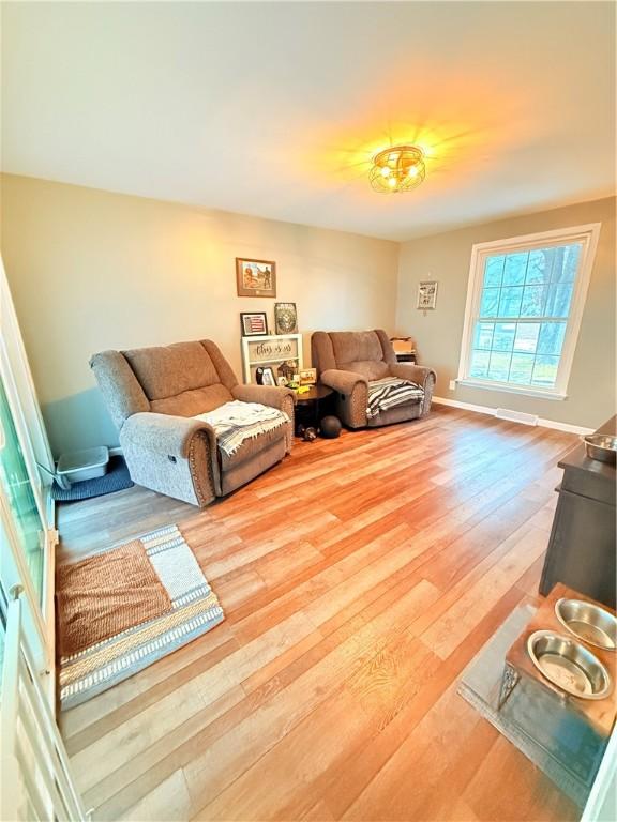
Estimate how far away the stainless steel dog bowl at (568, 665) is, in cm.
100.2
